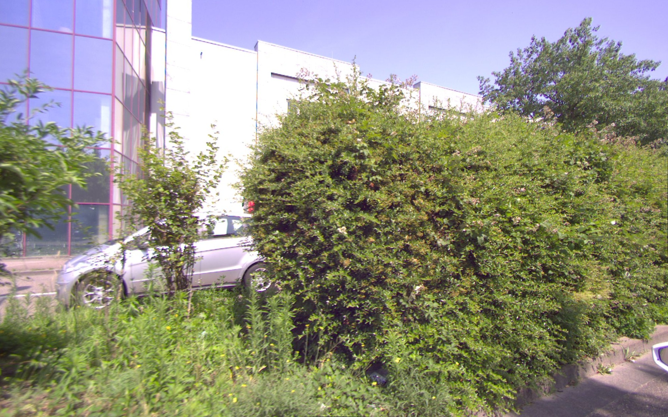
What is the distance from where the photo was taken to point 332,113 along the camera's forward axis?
3.38 m

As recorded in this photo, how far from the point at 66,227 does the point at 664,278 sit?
22.4 ft

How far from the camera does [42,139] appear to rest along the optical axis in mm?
2153

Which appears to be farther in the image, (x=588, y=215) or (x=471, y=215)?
(x=588, y=215)

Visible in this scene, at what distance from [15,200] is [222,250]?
4385mm

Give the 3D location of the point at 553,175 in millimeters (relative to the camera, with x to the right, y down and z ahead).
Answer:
(2370, -372, 3741)

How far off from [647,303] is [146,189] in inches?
246

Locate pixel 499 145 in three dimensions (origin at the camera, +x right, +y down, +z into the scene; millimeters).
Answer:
(1620, -624, 3411)

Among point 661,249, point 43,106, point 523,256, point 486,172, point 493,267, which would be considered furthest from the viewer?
point 661,249

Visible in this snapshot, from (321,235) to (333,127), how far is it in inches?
38.8

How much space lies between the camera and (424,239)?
288 centimetres

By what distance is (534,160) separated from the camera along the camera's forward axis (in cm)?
375

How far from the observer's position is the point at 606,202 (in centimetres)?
410

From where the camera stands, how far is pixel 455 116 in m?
3.88

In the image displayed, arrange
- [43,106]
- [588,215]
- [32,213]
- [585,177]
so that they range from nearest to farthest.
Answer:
1. [32,213]
2. [43,106]
3. [588,215]
4. [585,177]

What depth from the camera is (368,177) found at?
2.94 meters

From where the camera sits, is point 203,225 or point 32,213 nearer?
point 32,213

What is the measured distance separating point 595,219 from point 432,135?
6.52 ft

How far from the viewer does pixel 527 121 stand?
4.56 metres

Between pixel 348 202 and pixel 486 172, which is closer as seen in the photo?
pixel 348 202

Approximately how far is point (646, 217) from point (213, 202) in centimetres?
561

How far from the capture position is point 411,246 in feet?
9.05

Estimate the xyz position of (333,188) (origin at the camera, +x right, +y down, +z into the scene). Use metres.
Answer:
(-0.02, -0.18, 2.84)
